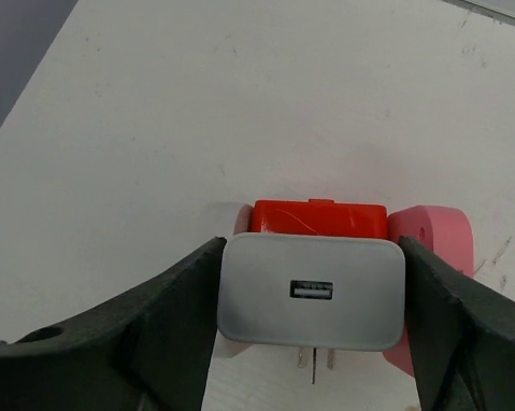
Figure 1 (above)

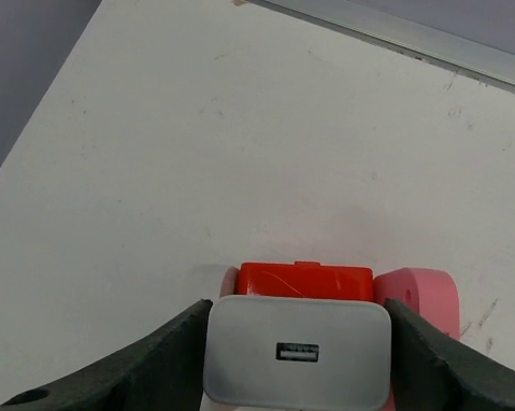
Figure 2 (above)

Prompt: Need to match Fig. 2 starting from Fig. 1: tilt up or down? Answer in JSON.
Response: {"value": "up"}

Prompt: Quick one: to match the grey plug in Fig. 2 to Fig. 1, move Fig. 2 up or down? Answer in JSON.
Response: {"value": "up"}

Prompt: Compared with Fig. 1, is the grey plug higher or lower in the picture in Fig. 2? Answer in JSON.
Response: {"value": "lower"}

